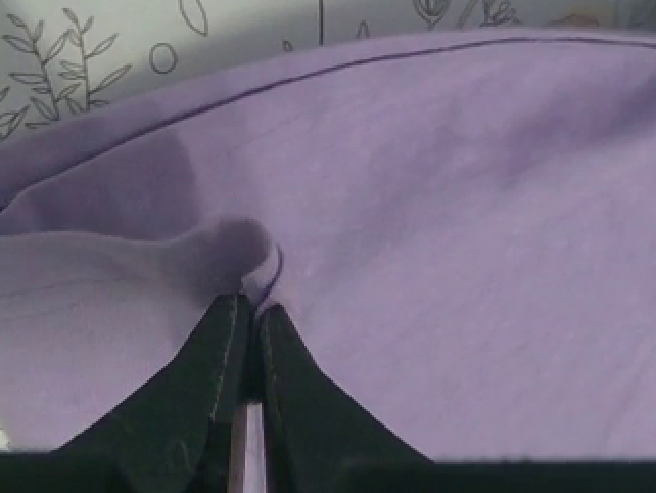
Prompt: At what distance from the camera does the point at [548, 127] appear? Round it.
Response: 23 centimetres.

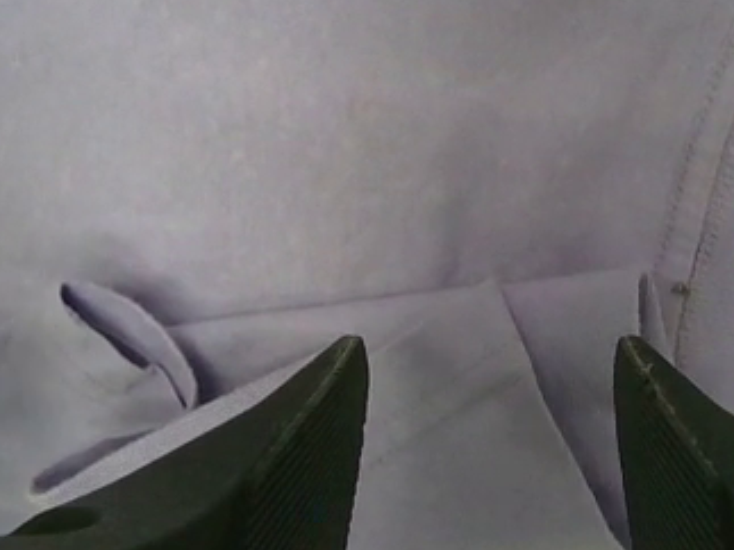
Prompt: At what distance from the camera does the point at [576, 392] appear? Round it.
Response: 18 centimetres.

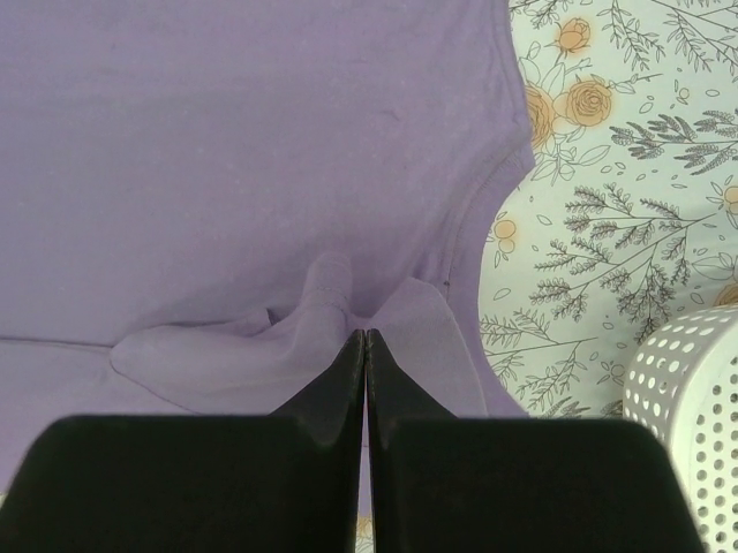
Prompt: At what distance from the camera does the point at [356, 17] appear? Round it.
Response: 26 centimetres.

